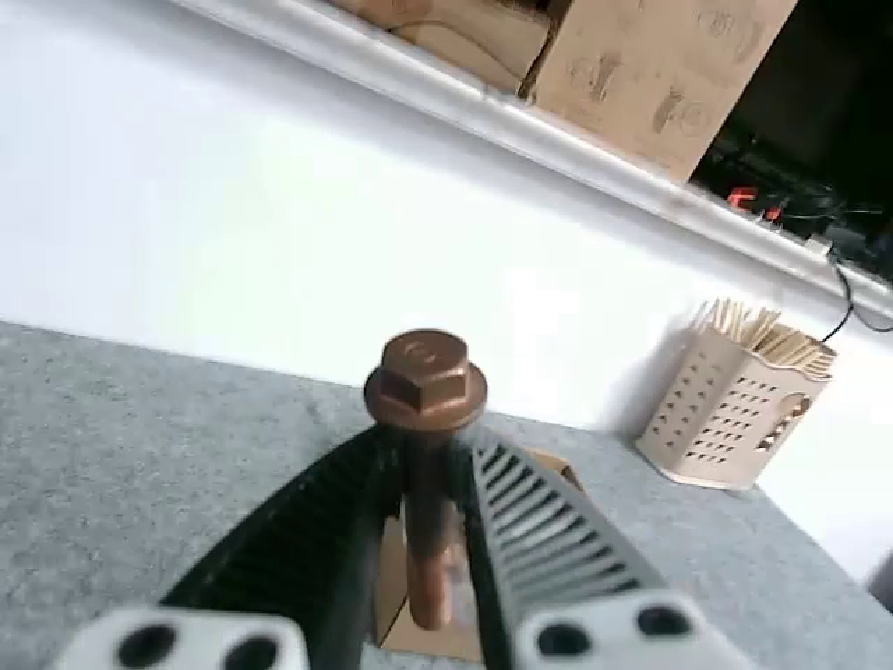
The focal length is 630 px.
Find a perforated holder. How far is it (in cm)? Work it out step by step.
Position in the image: (730, 408)
Endpoints: (691, 483), (762, 359)
Span in the image = sqrt((762 - 691)**2 + (483 - 359)**2) = 143 px
Physical span ~ 15.7 cm
Distance from the camera = focal length * physical span / span in the image = 630 * 15.7 / 143 = 69.2 cm
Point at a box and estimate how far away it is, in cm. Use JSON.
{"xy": [646, 73], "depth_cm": 55.7}
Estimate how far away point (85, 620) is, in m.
0.280
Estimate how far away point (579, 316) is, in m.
0.635
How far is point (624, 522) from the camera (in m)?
0.557
